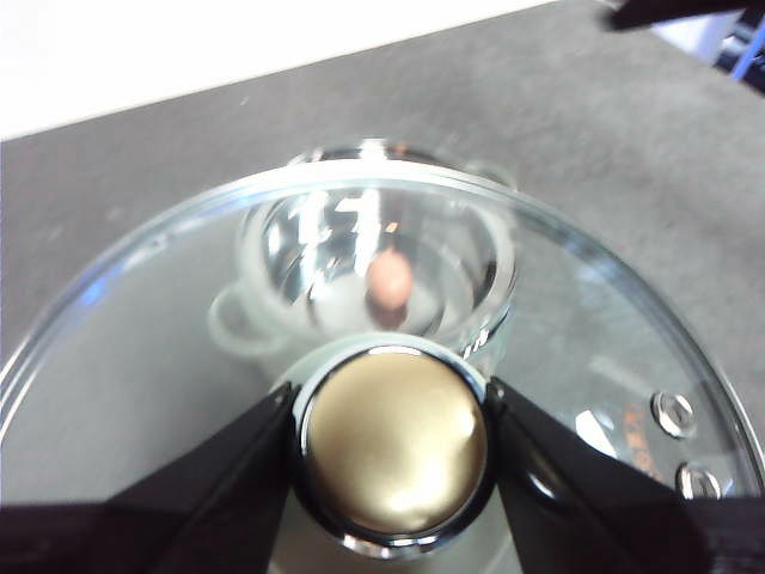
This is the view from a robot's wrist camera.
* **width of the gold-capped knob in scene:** 35 mm
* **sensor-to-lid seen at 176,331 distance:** 530 mm
